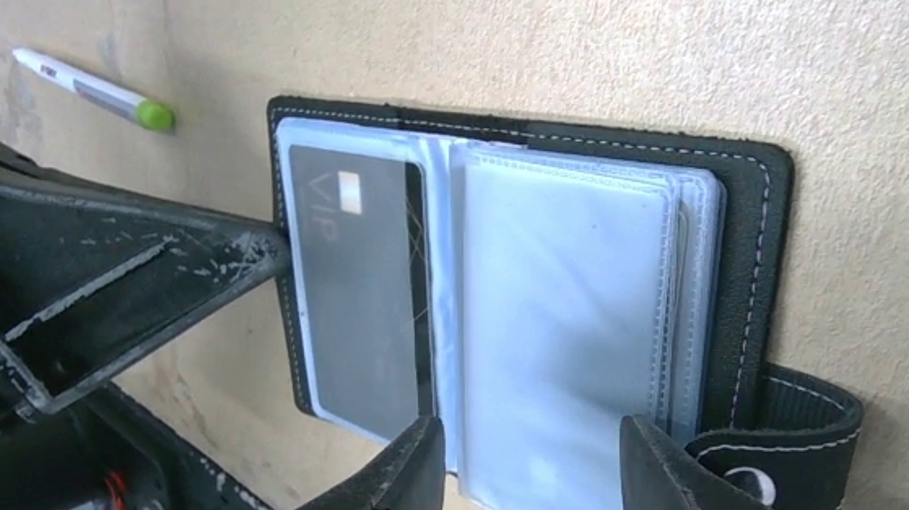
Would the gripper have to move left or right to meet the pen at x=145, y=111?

From what I can see, left.

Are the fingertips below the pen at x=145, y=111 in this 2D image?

Yes.

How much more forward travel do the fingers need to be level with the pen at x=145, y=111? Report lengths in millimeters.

Approx. 142 mm.

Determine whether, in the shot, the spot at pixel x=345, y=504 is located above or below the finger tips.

In the shot, the spot at pixel x=345, y=504 is below the finger tips.

